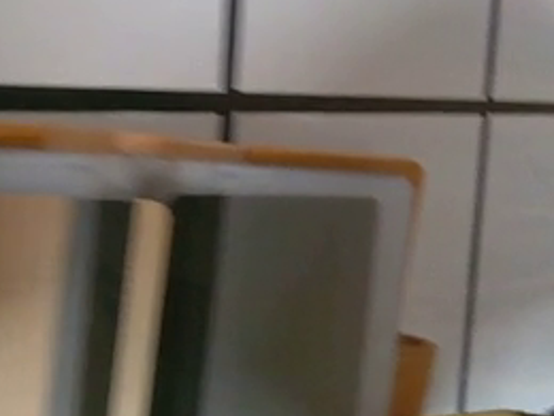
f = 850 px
For this image, determine the depth of the surface at (75, 291). In millimeters, please. Looks like 117 millimetres.
How far does the surface at (399, 400) lie from the point of view of this shot? In millimeters, please. Maybe 189 millimetres.
Along the viewing direction, how far away is the surface at (92, 5)? In millimeters, please. Close to 126 millimetres.
Can you tell if the surface at (71, 41) is more than 200 millimetres away from the camera? Write 1 for yes and 0 for no. 0
What's the straight distance from the surface at (75, 291) over to the surface at (105, 372)? In millimeters, please. Just about 14 millimetres.
